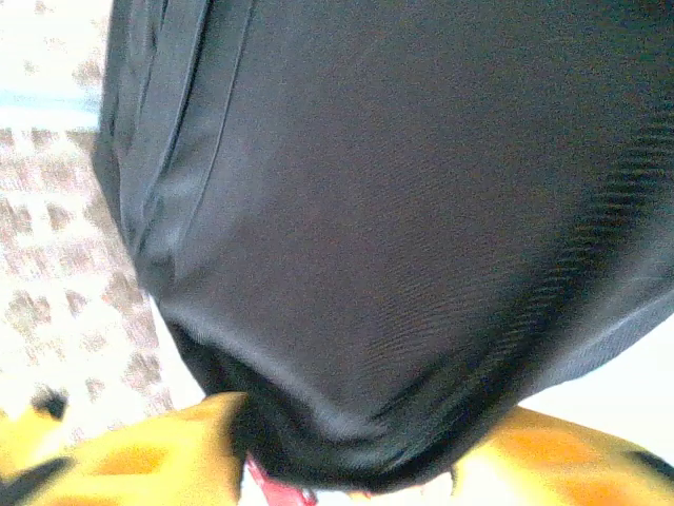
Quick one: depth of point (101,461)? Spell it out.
Six centimetres.
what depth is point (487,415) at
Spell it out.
Eight centimetres.
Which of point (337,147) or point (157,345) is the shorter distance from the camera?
Point (337,147).
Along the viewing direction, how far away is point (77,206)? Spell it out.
Sixty-eight centimetres.
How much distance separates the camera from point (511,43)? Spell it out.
Ten centimetres.
